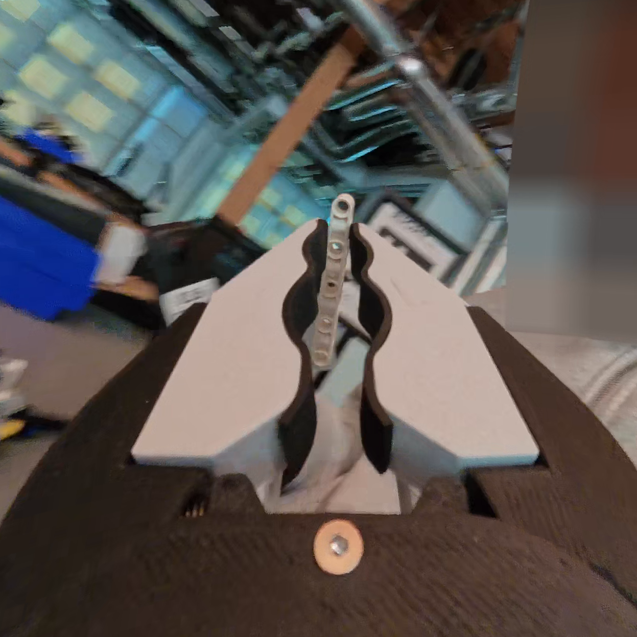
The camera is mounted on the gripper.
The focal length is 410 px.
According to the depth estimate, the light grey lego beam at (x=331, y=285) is 141 mm from the camera.
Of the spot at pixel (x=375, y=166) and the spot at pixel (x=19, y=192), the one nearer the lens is the spot at pixel (x=19, y=192).
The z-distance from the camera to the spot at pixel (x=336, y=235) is 135 mm.
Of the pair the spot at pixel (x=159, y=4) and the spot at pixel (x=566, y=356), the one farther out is the spot at pixel (x=159, y=4).
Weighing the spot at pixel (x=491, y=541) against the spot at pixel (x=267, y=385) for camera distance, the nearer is the spot at pixel (x=491, y=541).
